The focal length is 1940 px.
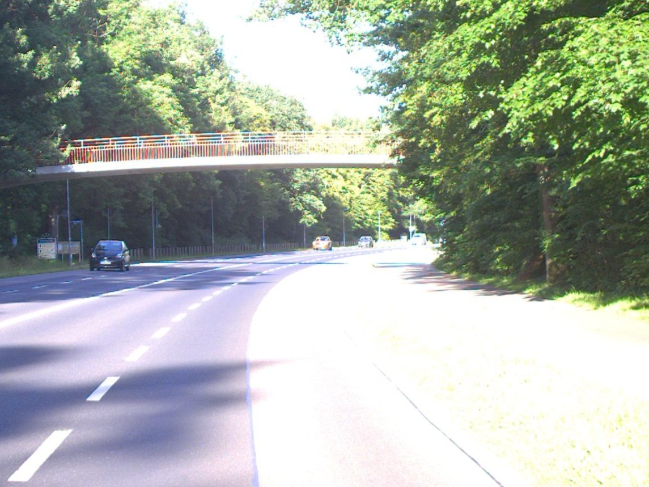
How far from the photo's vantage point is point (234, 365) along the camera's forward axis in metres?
23.1

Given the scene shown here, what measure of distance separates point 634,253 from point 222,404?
1149 inches

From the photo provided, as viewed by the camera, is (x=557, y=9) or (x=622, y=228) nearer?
(x=557, y=9)

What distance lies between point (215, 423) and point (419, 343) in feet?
37.2

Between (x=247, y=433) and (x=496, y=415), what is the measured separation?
2.75m

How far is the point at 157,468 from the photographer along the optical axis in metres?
13.0

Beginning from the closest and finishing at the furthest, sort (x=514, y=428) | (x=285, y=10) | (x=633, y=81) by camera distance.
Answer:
1. (x=514, y=428)
2. (x=633, y=81)
3. (x=285, y=10)

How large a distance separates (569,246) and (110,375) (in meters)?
27.1

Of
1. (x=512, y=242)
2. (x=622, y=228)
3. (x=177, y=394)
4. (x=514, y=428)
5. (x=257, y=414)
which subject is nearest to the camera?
(x=514, y=428)

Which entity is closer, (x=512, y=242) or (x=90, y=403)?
(x=90, y=403)

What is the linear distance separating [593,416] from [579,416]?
11 cm

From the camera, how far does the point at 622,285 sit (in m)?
45.4

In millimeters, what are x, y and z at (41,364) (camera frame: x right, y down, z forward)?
(-3386, 1438, 23076)

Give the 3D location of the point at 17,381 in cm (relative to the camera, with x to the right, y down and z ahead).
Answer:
(-318, 142, 2000)

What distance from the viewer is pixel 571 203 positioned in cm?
5083

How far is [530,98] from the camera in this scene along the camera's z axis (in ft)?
114

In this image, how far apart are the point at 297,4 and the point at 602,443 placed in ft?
210

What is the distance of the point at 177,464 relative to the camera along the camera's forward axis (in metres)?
13.3

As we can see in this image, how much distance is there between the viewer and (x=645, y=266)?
134 feet

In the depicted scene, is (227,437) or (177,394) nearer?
(227,437)

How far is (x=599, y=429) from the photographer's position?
48.5ft

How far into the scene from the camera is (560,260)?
189 ft

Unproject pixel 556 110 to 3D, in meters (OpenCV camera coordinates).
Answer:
(3.98, -2.26, 33.62)
